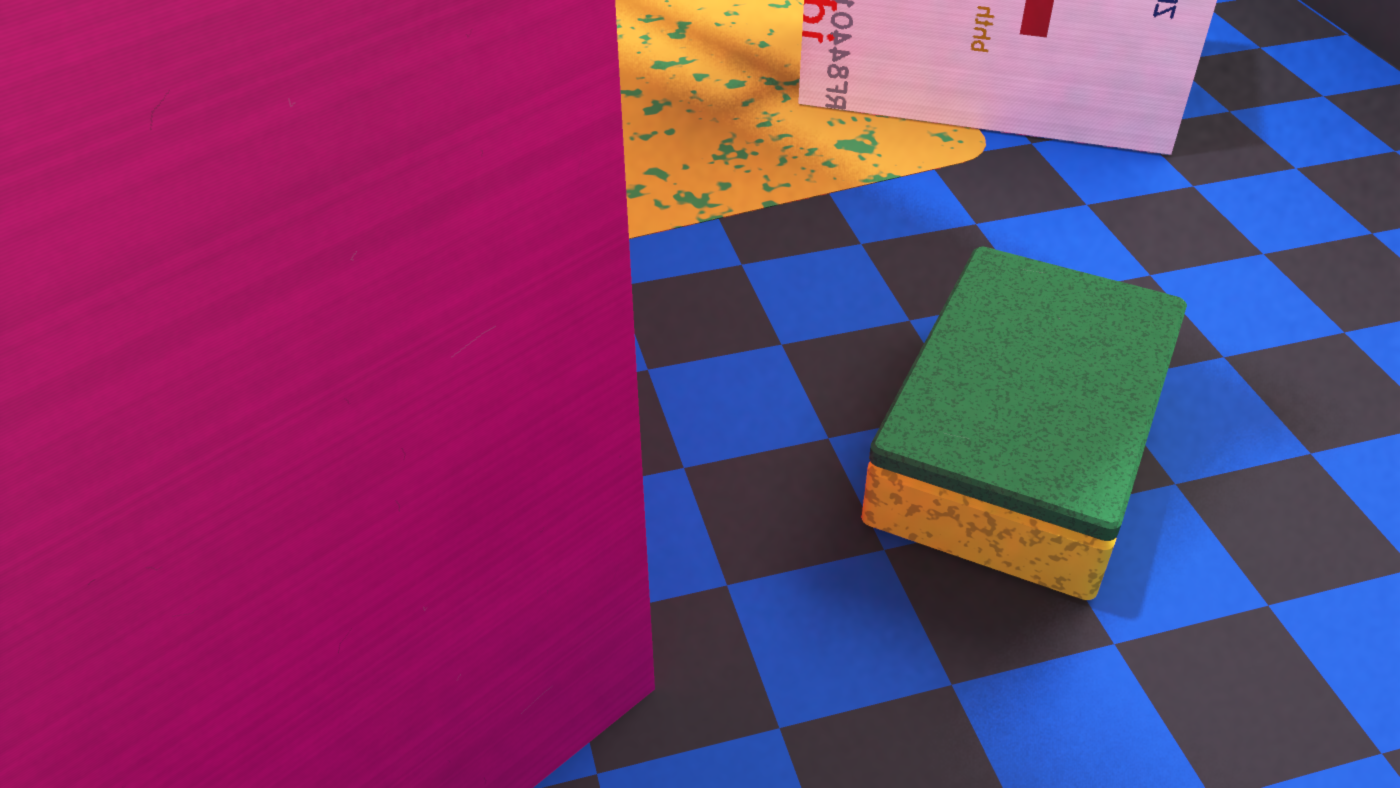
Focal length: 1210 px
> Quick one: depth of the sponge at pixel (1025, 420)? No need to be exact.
Looks like 28cm.
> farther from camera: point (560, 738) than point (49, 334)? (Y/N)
Y
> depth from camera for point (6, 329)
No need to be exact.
Maybe 12cm.
